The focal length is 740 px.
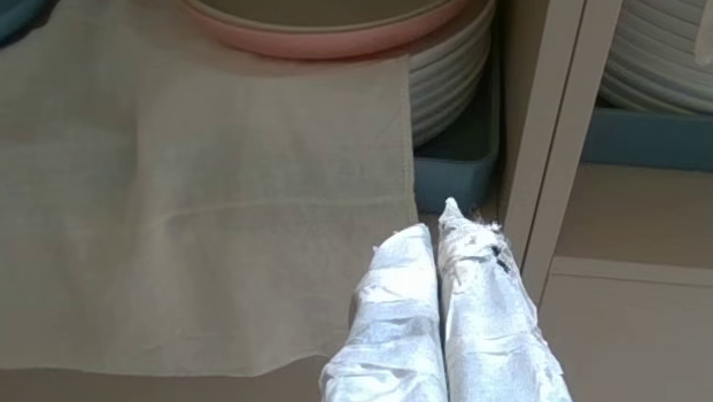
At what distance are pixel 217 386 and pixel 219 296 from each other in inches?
5.37

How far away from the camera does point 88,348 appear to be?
1.550 feet

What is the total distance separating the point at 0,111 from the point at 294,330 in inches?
8.27

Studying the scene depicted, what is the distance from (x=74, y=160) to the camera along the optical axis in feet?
1.392

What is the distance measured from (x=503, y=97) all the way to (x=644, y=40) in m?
0.088

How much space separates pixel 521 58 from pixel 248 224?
17.3 cm

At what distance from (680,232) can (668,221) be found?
10 mm

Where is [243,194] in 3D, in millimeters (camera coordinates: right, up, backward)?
(-62, 3, -416)

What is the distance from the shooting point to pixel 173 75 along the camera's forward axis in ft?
1.346

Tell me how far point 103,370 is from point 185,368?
5.5 cm

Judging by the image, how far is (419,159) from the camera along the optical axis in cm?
41.2

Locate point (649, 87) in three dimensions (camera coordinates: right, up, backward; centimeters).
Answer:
(18.1, 6.9, -46.3)

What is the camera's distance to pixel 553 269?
0.425m

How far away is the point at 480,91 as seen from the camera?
48.3 centimetres

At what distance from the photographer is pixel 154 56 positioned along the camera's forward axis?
42.1 cm

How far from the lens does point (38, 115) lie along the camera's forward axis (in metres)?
0.431

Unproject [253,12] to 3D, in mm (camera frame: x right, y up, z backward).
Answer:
(-58, 105, -435)

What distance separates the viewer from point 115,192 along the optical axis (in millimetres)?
425
